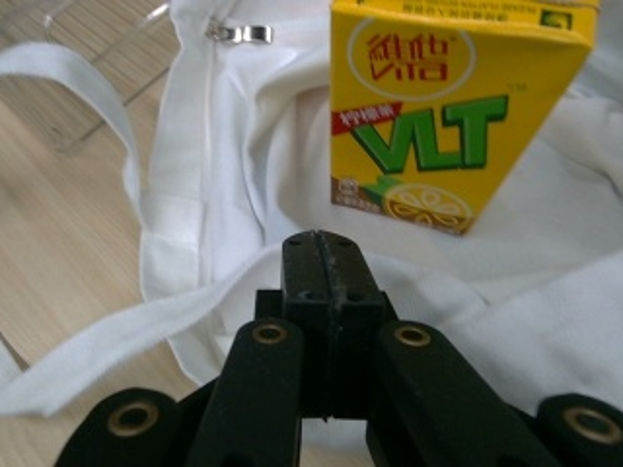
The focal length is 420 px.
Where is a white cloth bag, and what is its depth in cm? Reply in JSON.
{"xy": [551, 292], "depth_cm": 9.7}
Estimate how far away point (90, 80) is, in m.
0.165
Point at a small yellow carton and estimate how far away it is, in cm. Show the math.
Location: (456, 69)
Endpoints: (331, 116), (544, 116)
Span in the image = 544 - 331 = 213 px
Actual span ≈ 6.2 cm
Distance from the camera = focal length * actual span / span in the image = 420 * 6.2 / 213 = 12.2 cm
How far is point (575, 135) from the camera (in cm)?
18.4
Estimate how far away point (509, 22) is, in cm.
9.9
